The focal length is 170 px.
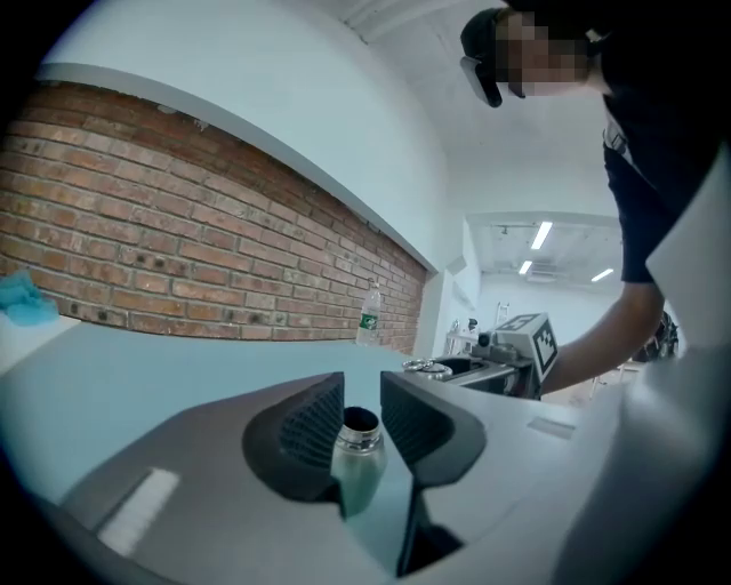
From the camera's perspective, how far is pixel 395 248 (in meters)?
1.169

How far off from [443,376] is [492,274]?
22.948ft

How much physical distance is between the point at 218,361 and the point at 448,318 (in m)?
1.943

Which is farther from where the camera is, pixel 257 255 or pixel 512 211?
pixel 512 211

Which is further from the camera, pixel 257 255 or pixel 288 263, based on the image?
pixel 288 263

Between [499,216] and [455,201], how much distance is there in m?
0.502

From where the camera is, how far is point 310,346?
25.64 inches

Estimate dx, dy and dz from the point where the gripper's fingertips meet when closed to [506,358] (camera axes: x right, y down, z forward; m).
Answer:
(0.150, 0.019, 0.042)

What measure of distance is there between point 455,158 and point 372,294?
86.13 inches

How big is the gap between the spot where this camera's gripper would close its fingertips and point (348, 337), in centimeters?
82.1

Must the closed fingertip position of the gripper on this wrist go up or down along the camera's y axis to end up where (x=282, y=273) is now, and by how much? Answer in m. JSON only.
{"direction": "up", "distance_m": 0.126}

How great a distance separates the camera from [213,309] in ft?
1.402

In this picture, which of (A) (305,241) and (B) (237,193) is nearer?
(B) (237,193)

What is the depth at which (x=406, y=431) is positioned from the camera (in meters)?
0.074

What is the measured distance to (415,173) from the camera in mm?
1052

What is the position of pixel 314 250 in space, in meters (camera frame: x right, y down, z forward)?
(-0.206, -0.178, 0.693)

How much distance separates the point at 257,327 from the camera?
54.2cm

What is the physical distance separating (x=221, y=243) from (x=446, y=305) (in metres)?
1.798

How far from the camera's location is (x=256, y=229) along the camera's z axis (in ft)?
1.655

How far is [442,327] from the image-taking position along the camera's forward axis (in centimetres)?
165.8

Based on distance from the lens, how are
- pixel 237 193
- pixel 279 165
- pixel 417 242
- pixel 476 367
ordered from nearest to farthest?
pixel 476 367, pixel 237 193, pixel 279 165, pixel 417 242

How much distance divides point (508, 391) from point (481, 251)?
5180 mm

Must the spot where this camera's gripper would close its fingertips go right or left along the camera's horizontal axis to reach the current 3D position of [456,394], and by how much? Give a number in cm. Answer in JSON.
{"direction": "right", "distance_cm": 3.3}

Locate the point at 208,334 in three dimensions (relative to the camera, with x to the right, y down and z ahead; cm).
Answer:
(-48.0, 12.7, 41.8)

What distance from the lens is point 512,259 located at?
13.437ft

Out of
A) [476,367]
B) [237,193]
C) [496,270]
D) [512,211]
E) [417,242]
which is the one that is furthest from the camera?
[496,270]

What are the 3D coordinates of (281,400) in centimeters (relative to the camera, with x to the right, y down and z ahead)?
(-3.9, 5.1, 6.9)
